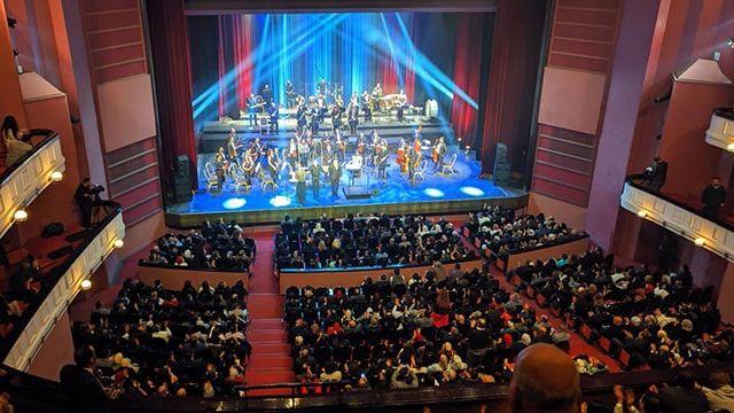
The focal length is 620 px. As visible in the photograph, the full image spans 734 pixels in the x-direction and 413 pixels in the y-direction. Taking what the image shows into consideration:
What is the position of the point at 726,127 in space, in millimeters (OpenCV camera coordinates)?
(7526, -1644, 13008)

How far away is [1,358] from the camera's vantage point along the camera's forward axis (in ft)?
24.5

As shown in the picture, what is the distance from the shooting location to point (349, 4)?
17.9m

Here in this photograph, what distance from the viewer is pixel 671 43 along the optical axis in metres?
14.8

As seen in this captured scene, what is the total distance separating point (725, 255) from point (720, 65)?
15.4 feet

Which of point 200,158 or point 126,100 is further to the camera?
point 200,158

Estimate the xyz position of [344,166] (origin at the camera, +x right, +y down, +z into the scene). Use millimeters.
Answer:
(-714, -1263, 19844)

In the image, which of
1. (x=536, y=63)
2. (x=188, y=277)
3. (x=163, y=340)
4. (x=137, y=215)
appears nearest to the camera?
(x=163, y=340)

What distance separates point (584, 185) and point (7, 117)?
14484mm

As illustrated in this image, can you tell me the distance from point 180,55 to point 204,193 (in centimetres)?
404

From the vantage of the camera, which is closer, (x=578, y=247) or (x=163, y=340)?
(x=163, y=340)

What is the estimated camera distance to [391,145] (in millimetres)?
21984

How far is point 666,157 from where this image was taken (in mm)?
15031

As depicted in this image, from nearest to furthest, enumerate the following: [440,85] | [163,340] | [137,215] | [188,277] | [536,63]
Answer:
[163,340], [188,277], [137,215], [536,63], [440,85]

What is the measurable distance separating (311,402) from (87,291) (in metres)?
10.3

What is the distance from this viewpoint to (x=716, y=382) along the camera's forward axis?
6.30 m

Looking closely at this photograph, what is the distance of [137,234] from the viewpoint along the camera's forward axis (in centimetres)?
1661

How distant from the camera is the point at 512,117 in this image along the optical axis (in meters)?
20.0

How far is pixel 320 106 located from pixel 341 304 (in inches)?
450

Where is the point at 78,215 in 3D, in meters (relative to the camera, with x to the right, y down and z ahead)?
(-6.21, 0.19, 13.38)

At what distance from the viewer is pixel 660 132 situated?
15.5 metres

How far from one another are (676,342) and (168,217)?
13.0 meters
